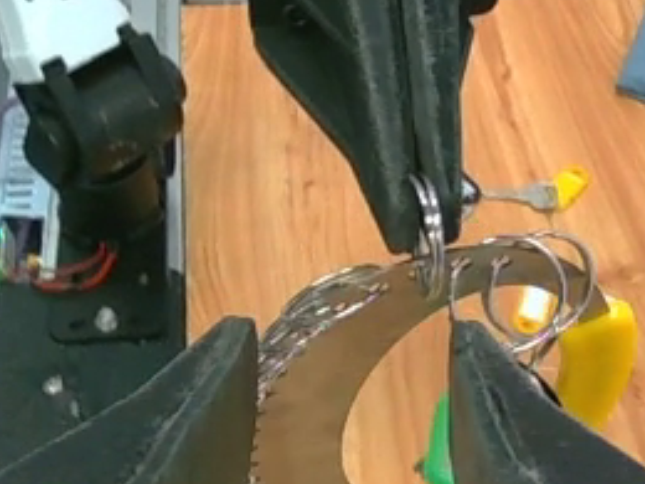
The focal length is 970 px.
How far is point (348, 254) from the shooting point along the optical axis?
0.650 m

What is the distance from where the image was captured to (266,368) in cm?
18.2

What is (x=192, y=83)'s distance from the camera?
76.1cm

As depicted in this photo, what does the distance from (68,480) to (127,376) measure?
511mm

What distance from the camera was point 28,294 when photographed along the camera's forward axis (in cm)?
62.4

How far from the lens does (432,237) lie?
17.0 centimetres

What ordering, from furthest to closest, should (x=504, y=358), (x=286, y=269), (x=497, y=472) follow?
(x=286, y=269) > (x=504, y=358) > (x=497, y=472)

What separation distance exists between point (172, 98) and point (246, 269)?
0.135m

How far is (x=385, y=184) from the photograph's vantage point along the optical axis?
17.2 cm

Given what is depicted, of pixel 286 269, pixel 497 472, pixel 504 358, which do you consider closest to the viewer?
pixel 497 472

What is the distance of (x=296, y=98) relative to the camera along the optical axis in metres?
0.213

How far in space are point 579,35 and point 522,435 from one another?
0.760m

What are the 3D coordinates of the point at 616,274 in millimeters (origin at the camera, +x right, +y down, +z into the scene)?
(199, 22, 640)

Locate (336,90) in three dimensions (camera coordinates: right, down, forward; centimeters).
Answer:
(0.3, -3.3, 20.7)

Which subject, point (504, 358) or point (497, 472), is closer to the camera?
point (497, 472)

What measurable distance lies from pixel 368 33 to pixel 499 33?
2.180 ft

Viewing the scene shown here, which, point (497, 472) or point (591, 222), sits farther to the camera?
point (591, 222)

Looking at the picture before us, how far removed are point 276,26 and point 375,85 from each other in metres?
0.057

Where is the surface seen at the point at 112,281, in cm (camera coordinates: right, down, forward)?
(-13.2, 2.5, 62.5)

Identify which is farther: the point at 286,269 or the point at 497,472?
the point at 286,269

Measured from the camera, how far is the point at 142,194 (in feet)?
2.019

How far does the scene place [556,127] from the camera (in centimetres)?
73.0

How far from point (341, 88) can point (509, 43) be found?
0.627 m
